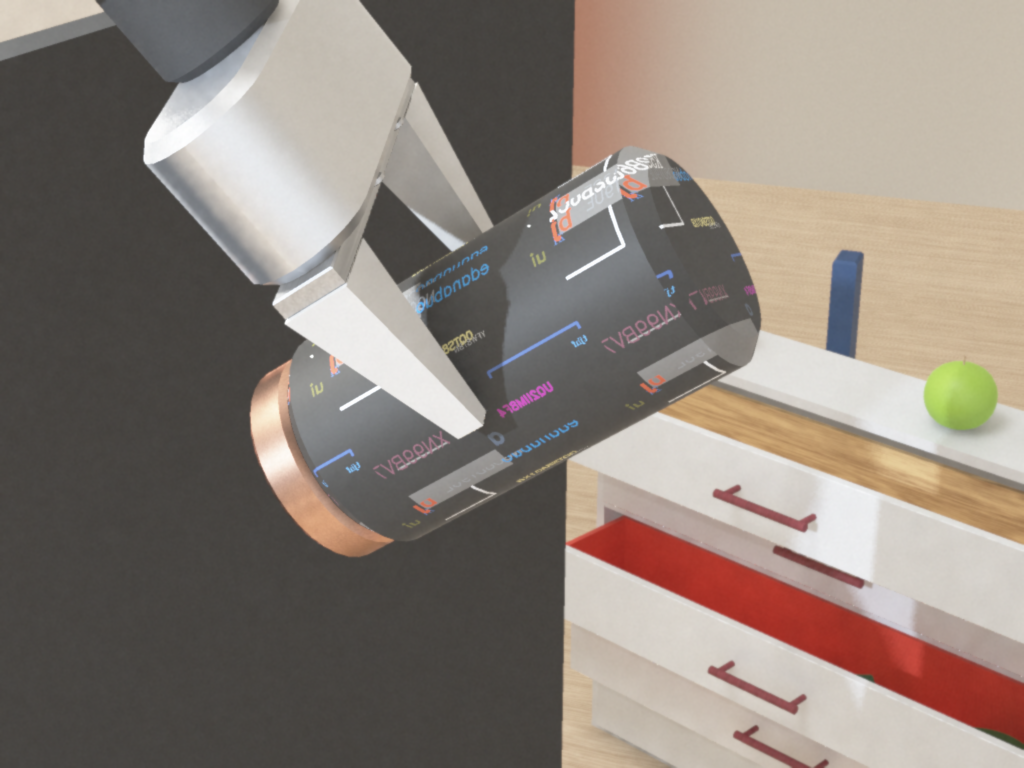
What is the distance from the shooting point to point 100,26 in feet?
2.147

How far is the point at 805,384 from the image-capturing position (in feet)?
6.914

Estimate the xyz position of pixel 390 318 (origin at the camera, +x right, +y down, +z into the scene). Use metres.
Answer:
(-0.032, -0.017, 0.449)

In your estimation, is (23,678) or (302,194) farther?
(23,678)

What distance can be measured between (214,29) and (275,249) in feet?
0.199

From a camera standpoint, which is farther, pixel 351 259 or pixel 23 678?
pixel 23 678

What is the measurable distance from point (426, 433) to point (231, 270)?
0.303 m

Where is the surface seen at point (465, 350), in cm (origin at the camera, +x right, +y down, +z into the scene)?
(-1.3, -0.9, 48.0)

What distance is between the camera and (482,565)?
1.143 meters

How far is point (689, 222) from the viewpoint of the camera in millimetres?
482

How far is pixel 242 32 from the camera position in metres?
0.446

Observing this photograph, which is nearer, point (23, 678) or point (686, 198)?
point (686, 198)

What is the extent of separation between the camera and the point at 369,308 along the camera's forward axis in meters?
0.440

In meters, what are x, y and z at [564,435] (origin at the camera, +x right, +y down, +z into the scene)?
(0.015, 0.015, 0.488)

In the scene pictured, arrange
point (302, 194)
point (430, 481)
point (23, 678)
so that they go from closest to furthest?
point (302, 194)
point (430, 481)
point (23, 678)

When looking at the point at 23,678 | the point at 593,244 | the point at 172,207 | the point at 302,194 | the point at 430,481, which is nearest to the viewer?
the point at 302,194

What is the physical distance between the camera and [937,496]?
1.984m

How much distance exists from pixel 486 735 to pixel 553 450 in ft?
2.432

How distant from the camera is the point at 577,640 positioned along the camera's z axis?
236.8 centimetres

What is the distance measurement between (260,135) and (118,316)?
283 millimetres

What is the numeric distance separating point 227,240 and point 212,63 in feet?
0.161

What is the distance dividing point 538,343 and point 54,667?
0.998 feet

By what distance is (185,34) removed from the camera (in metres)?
0.443
